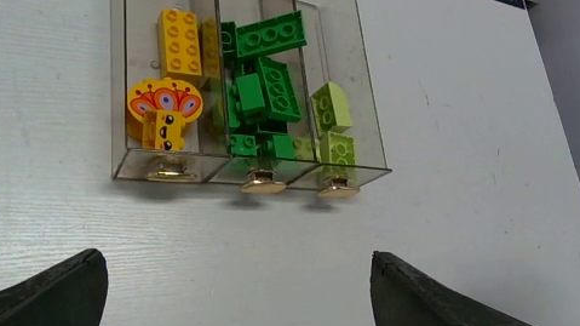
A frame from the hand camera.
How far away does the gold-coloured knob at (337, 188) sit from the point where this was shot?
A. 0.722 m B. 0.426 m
B.

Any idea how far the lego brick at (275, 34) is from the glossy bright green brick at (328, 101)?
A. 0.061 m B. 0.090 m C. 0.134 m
B.

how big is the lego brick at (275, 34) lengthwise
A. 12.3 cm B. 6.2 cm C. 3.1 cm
B.

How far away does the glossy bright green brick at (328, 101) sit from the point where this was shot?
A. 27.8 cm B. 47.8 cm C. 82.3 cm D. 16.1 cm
B.

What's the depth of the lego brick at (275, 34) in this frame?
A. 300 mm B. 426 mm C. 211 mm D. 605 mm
B.

